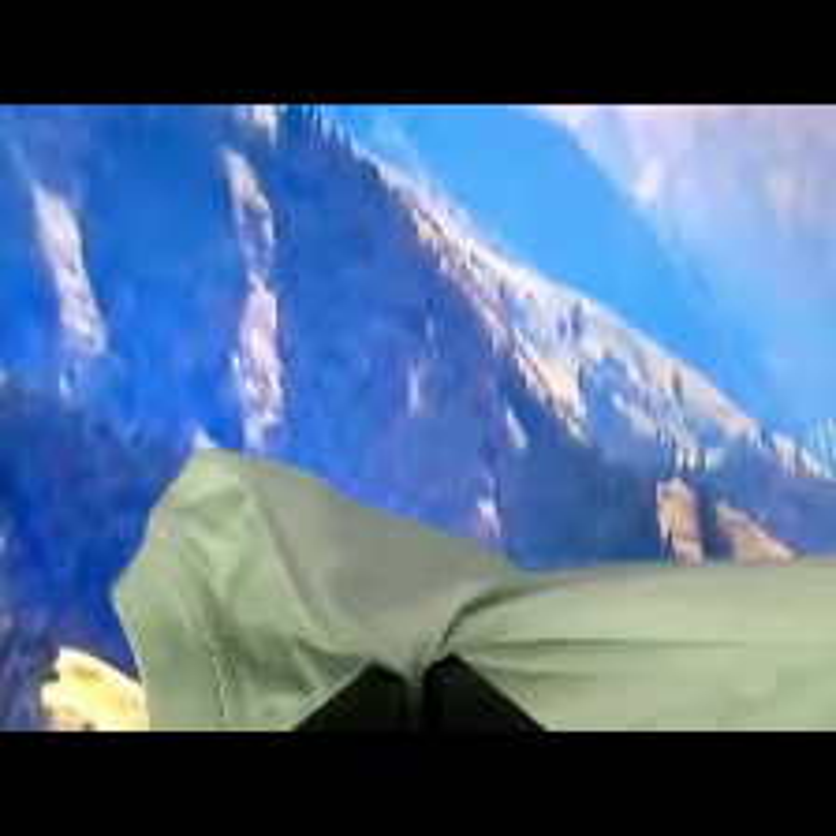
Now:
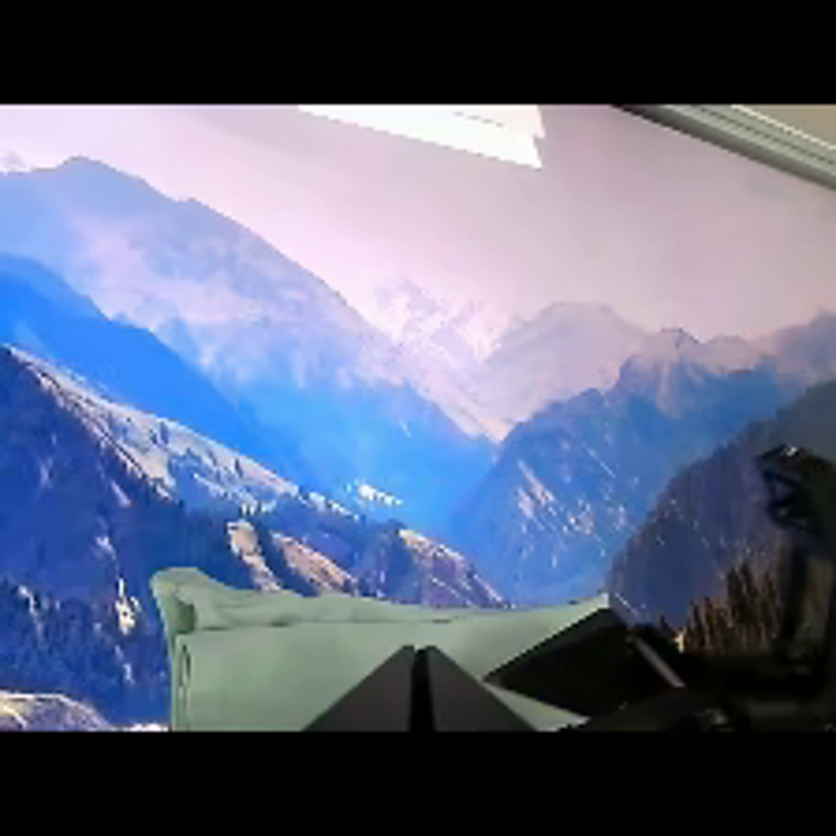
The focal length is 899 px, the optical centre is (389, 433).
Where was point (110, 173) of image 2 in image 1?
out of view
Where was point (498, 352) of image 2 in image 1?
out of view
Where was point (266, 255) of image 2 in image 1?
out of view
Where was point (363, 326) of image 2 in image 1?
out of view
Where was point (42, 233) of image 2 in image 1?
out of view
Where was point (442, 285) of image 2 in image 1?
out of view
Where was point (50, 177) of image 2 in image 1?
out of view
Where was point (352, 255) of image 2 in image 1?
out of view
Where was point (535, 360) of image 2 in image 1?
out of view
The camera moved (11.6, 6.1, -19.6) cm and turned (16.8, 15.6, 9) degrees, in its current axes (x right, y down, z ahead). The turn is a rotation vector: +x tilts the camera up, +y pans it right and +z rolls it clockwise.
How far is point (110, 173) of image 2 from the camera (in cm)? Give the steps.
Same point in image 1: out of view, so can't triangulate
Depth ≈ 54.1 cm
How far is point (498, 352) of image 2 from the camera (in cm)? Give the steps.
Same point in image 1: out of view, so can't triangulate
Depth ≈ 67.1 cm
